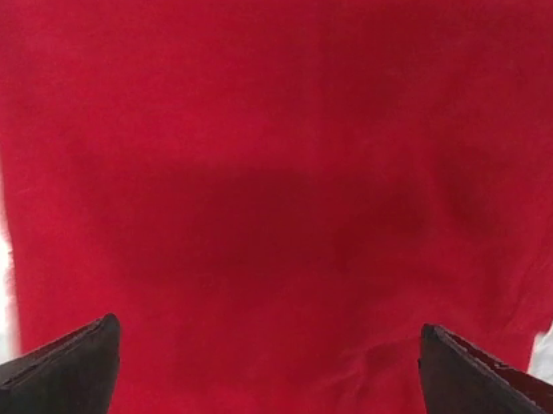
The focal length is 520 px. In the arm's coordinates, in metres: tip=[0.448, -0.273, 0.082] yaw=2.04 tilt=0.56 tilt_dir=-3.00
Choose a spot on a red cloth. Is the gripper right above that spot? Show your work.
Red cloth: at (285, 157)
Where the gripper would land: (243, 257)
Error right in the image ≈ 0.017 m
Error up in the image ≈ 0.041 m
Image right, in the arm's axes = (cos(yaw), sin(yaw)) = (cos(2.04), sin(2.04)) = (-0.452, 0.892)
Image up, in the arm's axes = (-sin(yaw), cos(yaw)) = (-0.892, -0.452)
Move = error right · image right + error up · image up = 0.017 · (-0.452, 0.892) + 0.041 · (-0.892, -0.452) = (-0.044, -0.003) m
New position = tip + move = (0.448, -0.273) + (-0.044, -0.003) = (0.404, -0.276) m
Distance to move = √((-0.044)² + (-0.003)²) = 0.044 m
Lined up (within 0.02 m)? 0.044 ≥ 0.02, so no
